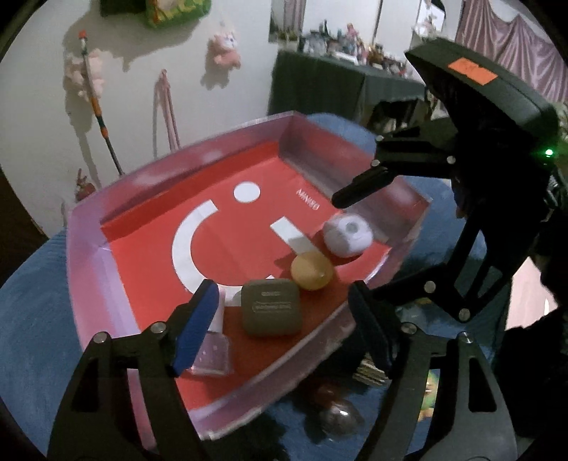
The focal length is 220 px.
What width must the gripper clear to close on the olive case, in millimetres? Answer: 47 mm
